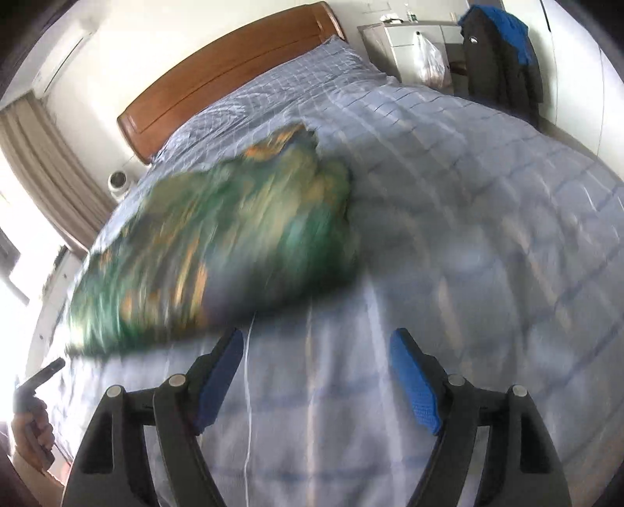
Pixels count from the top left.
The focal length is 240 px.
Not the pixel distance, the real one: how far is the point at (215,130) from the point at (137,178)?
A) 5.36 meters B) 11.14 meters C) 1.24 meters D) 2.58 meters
C)

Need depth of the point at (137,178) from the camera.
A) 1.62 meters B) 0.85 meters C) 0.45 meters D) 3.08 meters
A)

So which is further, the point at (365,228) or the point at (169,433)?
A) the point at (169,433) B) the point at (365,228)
B)

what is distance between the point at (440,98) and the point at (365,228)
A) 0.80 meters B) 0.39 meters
B)

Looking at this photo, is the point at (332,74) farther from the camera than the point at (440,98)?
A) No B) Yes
B)

